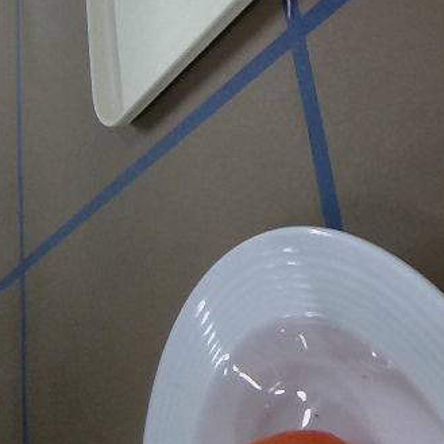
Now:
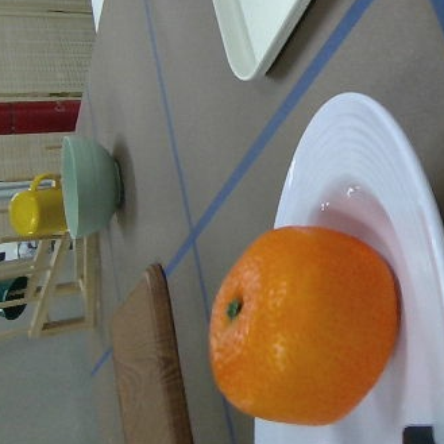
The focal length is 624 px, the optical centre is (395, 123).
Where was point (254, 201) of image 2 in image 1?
[95, 248]
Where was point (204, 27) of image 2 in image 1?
[76, 54]
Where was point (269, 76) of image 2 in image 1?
[134, 125]
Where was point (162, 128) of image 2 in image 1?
[10, 144]
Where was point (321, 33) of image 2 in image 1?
[194, 98]
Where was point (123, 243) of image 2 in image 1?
out of view
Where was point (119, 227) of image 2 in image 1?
out of view
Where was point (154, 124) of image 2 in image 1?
[2, 137]
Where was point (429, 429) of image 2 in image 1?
out of view
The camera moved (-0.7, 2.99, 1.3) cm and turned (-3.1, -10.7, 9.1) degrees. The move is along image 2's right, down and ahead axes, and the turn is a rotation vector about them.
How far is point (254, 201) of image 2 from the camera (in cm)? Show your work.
In image 1: (95, 248)
Lens distortion: small
With the camera's turn undone = (95, 248) rotated by (3.1, 10.7, -9.1) degrees = (249, 240)
Disparity in y = 240 - 201 = 39 px
Pixels from centre = 240 - 123 = 117 px
Depth = (focal length * move down - pixels from centre * move ahead) / disparity = (624 * 2.99 - 117 * 1.3) / 39 = (1865.76 - 152.1) / 39 = 1713.66 / 39 = 43.9 cm
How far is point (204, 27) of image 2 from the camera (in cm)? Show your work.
In image 1: (76, 54)
Lens distortion: small
With the camera's turn undone = (76, 54) rotated by (3.1, 10.7, -9.1) degrees = (201, 65)
Disparity in y = 65 - 27 = 38 px
Pixels from centre = 65 - 123 = -58 px
Depth = (focal length * move down - pixels from centre * move ahead) / disparity = (624 * 2.99 - (-58) * 1.3) / 38 = (1865.76 - (-75.4)) / 38 = 1941.16 / 38 = 51.1 cm
